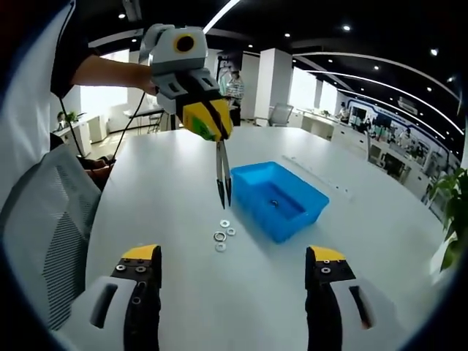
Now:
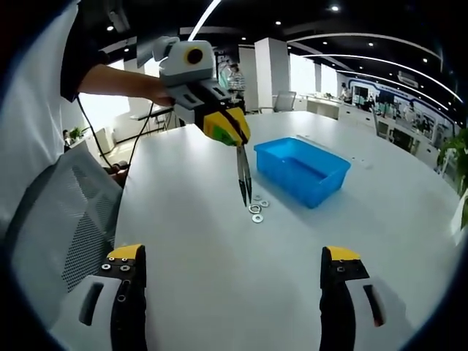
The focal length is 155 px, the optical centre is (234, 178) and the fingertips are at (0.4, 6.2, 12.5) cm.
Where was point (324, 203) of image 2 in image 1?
[293, 238]
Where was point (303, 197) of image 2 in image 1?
[270, 231]
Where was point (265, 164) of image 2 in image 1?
[239, 190]
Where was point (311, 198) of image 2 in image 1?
[279, 233]
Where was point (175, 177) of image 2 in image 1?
[156, 181]
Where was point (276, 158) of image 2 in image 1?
[252, 185]
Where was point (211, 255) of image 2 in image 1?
[172, 275]
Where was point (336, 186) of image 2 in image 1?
[309, 221]
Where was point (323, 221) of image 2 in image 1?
[288, 257]
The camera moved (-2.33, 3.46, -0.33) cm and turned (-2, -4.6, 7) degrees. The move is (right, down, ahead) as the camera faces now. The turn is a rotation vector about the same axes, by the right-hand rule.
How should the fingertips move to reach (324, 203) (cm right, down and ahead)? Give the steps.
Same point in image 1: (293, 238)
Lens distortion: too large to triangulate
Depth ~ 22.5 cm
Right of the camera ~ 14.9 cm
Down from the camera ~ 4.1 cm
Offset = (right, down, depth) - fingertips = (14.9, 4.1, 22.5) - (0.4, 6.2, 12.5) = (14.5, -2.1, 10.0) cm
Is that point where the fingertips would close? no
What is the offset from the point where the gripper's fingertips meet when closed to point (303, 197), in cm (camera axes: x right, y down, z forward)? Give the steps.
Same point in image 1: (270, 231)
Lens distortion: small
With the camera's turn undone = (270, 231) rotated by (2, 4.6, -7) degrees = (289, 221)
Shift in y = 221 - 197 = 24 px
Pixels from centre = 221 - 178 = 43 px
Depth = (focal length * move down - pixels from centre * move ahead) / shift = (155 * 3.46 - 43 * (-0.33)) / 24 = (536.3 - (-14.19)) / 24 = 550.49 / 24 = 22.9 cm
Right of the camera ~ 10.9 cm
Down from the camera ~ 3.0 cm
Offset = (right, down, depth) - fingertips = (10.9, 3.0, 22.9) - (0.4, 6.2, 12.5) = (10.5, -3.2, 10.4) cm
Is that point where the fingertips would close? no
